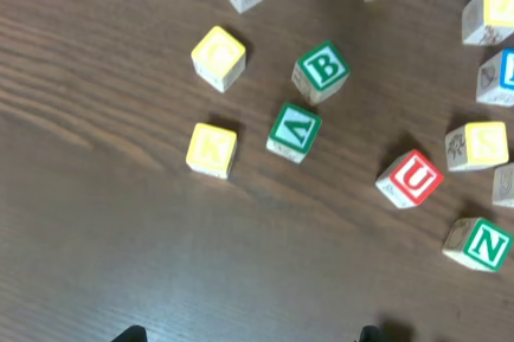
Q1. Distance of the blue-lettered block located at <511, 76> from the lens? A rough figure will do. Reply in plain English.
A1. 279 millimeters or so.

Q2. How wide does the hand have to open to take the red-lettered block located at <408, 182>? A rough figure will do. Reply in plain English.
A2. Approximately 38 millimeters.

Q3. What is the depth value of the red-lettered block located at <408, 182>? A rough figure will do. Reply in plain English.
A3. Depth: 274 millimeters.

